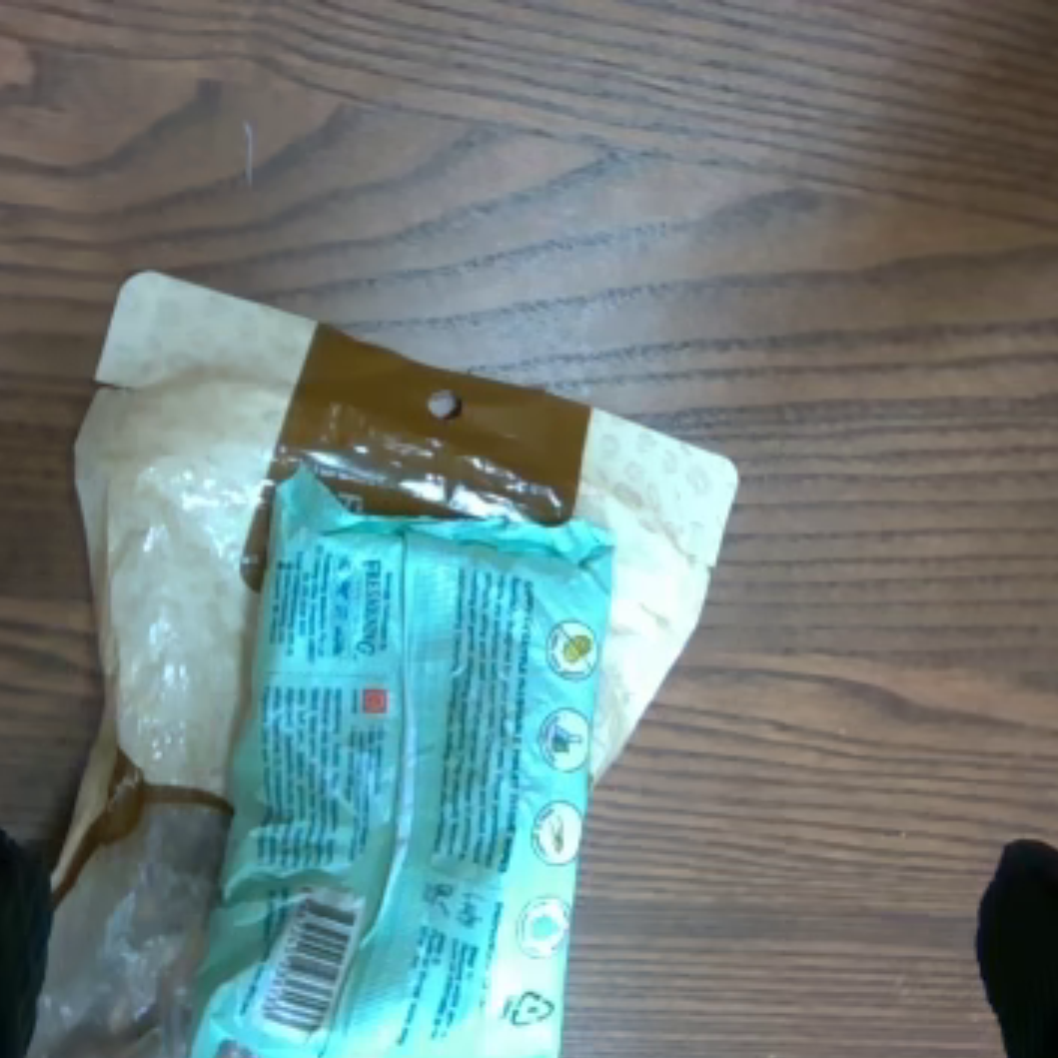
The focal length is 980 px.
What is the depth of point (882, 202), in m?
0.248
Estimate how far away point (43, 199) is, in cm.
21.5
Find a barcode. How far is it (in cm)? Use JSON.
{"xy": [313, 948], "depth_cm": 19.7}
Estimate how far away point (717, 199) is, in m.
0.240
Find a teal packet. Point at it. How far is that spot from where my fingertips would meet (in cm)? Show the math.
Where the fingertips would meet: at (490, 887), depth: about 9.5 cm
Teal packet: at (382, 972), depth: about 19.7 cm
Ahead = object depth - fingertip depth = 19.7 - 9.5 = 10.2 cm
Right of the fingertips: about -2.3 cm
Down from the fingertips: about 5.4 cm
Distance = sqrt(ahead^2 + right^2 + down^2) = sqrt(10.2^2 + (-2.3)^2 + 5.4^2) = 11.8 cm
